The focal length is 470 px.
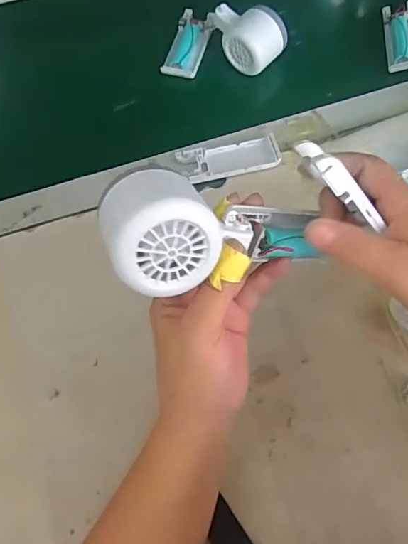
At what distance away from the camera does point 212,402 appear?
272mm

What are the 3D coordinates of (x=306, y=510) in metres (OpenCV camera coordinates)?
(0.081, 0.186, 0.372)

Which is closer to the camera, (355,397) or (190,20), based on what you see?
(355,397)

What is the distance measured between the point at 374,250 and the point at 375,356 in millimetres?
187

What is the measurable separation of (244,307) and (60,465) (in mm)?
212

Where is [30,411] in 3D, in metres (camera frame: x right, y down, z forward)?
(-0.148, 0.119, 0.430)

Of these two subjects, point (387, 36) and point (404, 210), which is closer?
point (404, 210)

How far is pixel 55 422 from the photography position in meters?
0.421

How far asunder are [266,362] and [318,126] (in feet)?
0.873

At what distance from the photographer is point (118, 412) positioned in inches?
16.51

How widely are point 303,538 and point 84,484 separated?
0.177 m

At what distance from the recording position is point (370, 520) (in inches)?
14.40

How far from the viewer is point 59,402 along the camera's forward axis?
1.397 feet

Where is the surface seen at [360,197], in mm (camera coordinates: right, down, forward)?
(89, -42, 258)

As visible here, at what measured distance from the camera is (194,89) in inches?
21.92

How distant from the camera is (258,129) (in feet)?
1.675

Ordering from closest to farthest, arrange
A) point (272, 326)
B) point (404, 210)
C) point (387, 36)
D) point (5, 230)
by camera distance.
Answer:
point (404, 210) → point (272, 326) → point (5, 230) → point (387, 36)

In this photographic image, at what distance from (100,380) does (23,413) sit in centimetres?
7.0

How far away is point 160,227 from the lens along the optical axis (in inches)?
9.25

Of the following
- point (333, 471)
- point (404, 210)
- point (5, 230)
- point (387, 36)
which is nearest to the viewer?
point (404, 210)

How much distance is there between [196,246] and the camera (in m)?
0.249

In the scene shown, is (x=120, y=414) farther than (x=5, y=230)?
No

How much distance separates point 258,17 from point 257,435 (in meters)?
0.426
